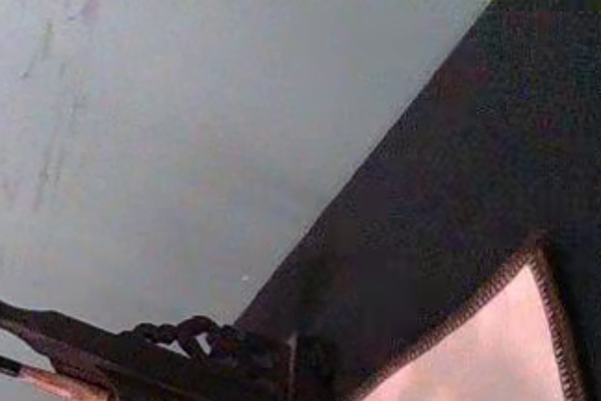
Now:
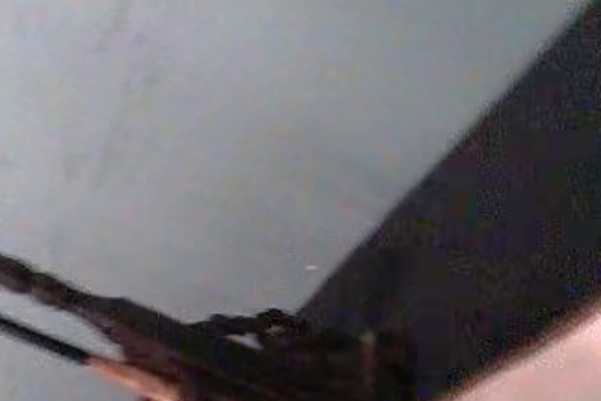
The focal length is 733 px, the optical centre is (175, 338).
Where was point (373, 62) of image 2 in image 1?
[287, 81]
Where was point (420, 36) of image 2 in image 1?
[328, 57]
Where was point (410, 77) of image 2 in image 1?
[322, 94]
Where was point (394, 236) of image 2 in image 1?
[318, 245]
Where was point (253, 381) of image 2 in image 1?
[180, 386]
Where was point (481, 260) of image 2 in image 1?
[390, 264]
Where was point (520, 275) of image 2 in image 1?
[422, 277]
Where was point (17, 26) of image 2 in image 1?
out of view
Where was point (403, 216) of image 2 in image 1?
[326, 225]
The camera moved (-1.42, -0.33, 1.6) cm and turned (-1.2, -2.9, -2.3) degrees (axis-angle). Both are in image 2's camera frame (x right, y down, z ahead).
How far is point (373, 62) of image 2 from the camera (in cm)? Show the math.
Same point in image 1: (287, 81)
Lens distortion: small
Corrected for the turn = (287, 81) rotated by (1.2, 2.9, 2.3) degrees = (337, 67)
Disparity in x = 337 - 373 = -36 px
Pixels from centre = 337 - 175 = 162 px
Depth = (focal length * move right - pixels from centre * move ahead) / disparity = (733 * (-1.42) - 162 * 1.6) / (-36) = (-1040.86 - 259.2) / (-36) = -1300.06 / (-36) = 36.1 cm
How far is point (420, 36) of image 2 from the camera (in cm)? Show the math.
Same point in image 1: (328, 57)
Lens distortion: small
Corrected for the turn = (328, 57) rotated by (1.2, 2.9, 2.3) degrees = (380, 43)
Disparity in x = 380 - 420 = -40 px
Pixels from centre = 380 - 175 = 205 px
Depth = (focal length * move right - pixels from centre * move ahead) / disparity = (733 * (-1.42) - 205 * 1.6) / (-40) = (-1040.86 - 328) / (-40) = -1368.86 / (-40) = 34.2 cm
